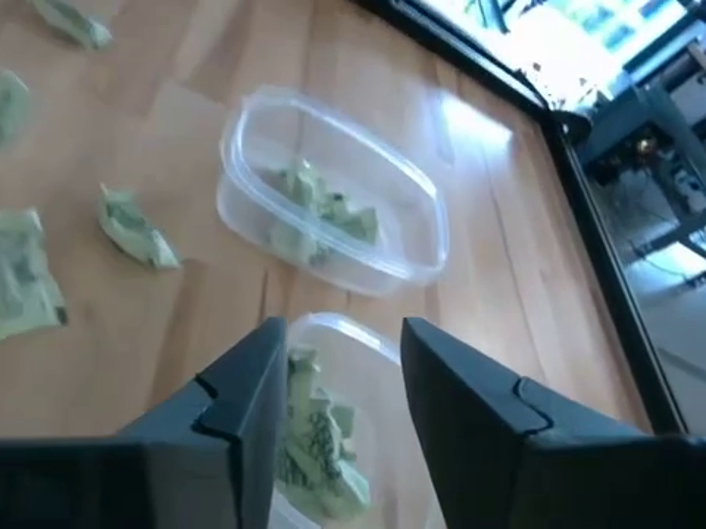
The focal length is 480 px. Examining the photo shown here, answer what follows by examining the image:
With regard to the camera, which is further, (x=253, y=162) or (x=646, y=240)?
(x=646, y=240)

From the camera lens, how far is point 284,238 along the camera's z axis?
26.7cm

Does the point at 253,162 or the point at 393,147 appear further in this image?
the point at 393,147

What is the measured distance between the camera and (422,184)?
330mm

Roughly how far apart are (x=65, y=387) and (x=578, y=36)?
481.2 centimetres

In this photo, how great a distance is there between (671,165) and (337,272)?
3750 mm

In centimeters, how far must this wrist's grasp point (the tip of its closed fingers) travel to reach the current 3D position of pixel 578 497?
6.1

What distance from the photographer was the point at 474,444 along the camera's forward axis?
7.7 centimetres

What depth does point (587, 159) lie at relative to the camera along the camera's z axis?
3.340 meters

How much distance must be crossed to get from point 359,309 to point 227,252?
8.7cm

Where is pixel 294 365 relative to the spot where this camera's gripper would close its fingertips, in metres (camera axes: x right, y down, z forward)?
(-0.024, 0.022, 0.079)

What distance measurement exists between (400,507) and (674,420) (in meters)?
0.290

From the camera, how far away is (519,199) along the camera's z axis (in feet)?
1.657

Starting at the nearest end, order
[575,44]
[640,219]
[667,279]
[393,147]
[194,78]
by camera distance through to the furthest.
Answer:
[194,78], [393,147], [667,279], [640,219], [575,44]

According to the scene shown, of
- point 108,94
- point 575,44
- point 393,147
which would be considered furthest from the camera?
point 575,44

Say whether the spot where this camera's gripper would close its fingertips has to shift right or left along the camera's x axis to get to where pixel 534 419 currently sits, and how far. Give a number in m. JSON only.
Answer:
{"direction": "right", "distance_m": 0.023}

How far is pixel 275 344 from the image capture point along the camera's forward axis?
3.50 inches

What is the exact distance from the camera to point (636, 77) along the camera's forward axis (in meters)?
3.734

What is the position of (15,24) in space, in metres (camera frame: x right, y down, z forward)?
(-0.188, -0.134, 0.249)

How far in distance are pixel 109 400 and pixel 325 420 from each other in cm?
8.8

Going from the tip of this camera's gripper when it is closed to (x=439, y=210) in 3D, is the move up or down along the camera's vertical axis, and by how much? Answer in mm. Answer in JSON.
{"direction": "up", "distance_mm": 52}

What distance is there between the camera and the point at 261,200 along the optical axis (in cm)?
23.2

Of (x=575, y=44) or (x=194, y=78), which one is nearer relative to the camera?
(x=194, y=78)

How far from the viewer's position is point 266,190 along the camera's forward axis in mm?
234

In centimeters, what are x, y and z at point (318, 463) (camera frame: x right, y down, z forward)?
(-1.4, 8.1, 19.5)

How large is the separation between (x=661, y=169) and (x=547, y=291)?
11.448 feet

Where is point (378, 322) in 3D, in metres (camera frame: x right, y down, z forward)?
(0.015, 0.035, 0.296)
